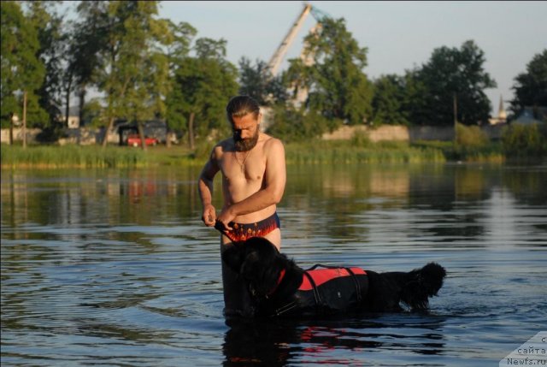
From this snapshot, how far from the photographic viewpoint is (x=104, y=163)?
65.2 meters

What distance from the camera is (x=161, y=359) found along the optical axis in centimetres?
822

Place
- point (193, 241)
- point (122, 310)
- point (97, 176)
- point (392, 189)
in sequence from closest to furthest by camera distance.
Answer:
1. point (122, 310)
2. point (193, 241)
3. point (392, 189)
4. point (97, 176)

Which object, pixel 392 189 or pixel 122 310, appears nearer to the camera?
pixel 122 310

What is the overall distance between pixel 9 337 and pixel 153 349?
149 cm

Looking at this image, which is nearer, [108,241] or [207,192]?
[207,192]

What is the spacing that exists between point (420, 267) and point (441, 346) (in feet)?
16.8

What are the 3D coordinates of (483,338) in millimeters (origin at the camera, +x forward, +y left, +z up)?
(8820, -1807, -1332)

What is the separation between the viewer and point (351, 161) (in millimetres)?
74812

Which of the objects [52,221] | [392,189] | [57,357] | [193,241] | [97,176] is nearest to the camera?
[57,357]

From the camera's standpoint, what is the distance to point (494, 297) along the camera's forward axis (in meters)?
10.9

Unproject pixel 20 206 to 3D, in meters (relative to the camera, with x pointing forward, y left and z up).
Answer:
(29.09, 7.20, -0.66)

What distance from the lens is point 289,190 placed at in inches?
1419

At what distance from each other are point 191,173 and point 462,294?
1817 inches

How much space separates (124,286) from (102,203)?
1842cm

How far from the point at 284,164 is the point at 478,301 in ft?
9.34

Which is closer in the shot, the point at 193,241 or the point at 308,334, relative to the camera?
the point at 308,334

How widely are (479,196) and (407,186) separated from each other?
7604 millimetres

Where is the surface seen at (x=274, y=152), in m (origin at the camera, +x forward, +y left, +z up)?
(9.18, -0.01, 0.28)

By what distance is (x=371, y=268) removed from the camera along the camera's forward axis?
1341 centimetres

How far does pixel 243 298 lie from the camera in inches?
374

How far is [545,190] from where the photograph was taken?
3353cm

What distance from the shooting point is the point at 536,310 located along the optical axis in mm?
10008
